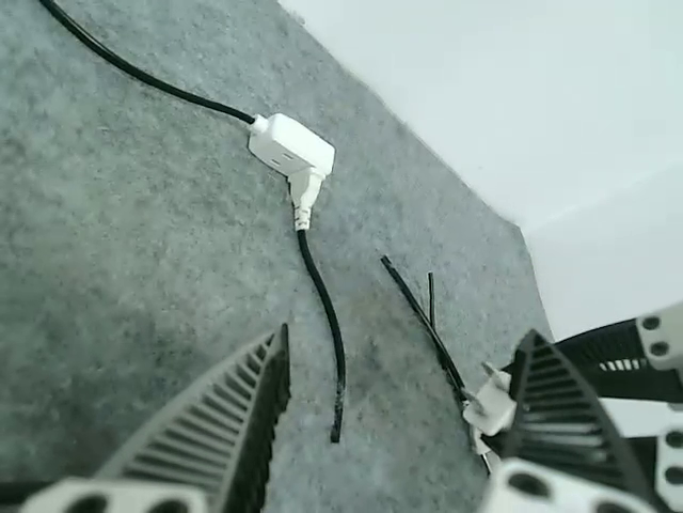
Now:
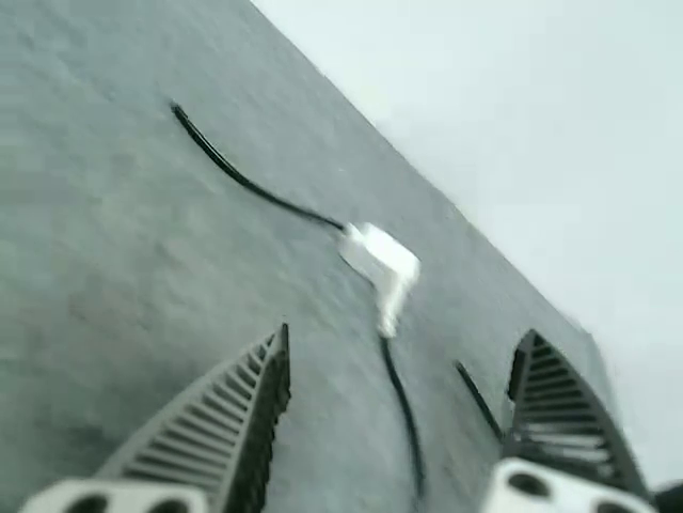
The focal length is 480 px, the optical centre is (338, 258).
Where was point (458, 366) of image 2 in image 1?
[381, 256]
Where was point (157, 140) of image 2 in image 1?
[0, 12]
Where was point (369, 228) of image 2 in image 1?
[281, 119]
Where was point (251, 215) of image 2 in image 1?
[132, 103]
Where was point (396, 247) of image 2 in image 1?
[309, 137]
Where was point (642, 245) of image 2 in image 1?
[566, 132]
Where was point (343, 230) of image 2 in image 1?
[252, 124]
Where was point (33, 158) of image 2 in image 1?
out of view
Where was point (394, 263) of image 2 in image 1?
[309, 156]
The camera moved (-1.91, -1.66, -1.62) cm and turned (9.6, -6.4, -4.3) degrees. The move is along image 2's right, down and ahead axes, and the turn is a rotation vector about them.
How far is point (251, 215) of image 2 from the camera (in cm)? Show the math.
Match in image 1: (132, 103)
Lens distortion: small
Without the rotation = (132, 103) rotated by (-9.6, 6.4, 4.3) degrees = (208, 180)
Disparity in x = 208 - 251 = -43 px
Pixels from centre = 208 - 338 = -130 px
Depth = (focal length * move right - pixels from centre * move ahead) / disparity = (480 * (-1.91) - (-130) * (-1.62)) / (-43) = (-916.8 - 210.6) / (-43) = -1127.4 / (-43) = 26.2 cm
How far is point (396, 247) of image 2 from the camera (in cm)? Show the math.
Match in image 1: (309, 137)
Lens distortion: small
Without the rotation = (309, 137) rotated by (-9.6, 6.4, 4.3) degrees = (369, 220)
Disparity in x = 369 - 396 = -27 px
Pixels from centre = 369 - 338 = 31 px
Depth = (focal length * move right - pixels from centre * move ahead) / disparity = (480 * (-1.91) - 31 * (-1.62)) / (-27) = (-916.8 - (-50.22)) / (-27) = -866.58 / (-27) = 32.1 cm
